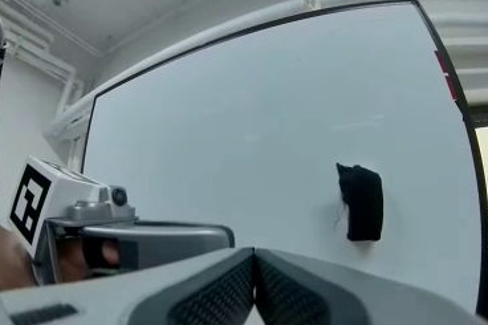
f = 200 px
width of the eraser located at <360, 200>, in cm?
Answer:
6.6 centimetres
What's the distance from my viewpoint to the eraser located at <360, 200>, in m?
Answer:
0.319 metres
